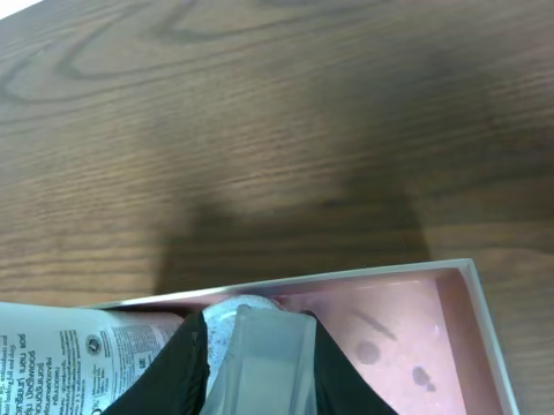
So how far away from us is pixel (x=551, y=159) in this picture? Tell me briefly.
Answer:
221 mm from the camera.
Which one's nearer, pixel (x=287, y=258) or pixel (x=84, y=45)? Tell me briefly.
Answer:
Pixel (x=287, y=258), by the look of it.
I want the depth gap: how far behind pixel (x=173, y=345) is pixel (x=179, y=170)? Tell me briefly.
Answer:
Around 204 mm deeper.
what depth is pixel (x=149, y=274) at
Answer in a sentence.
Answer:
Pixel (x=149, y=274) sits about 267 mm away.
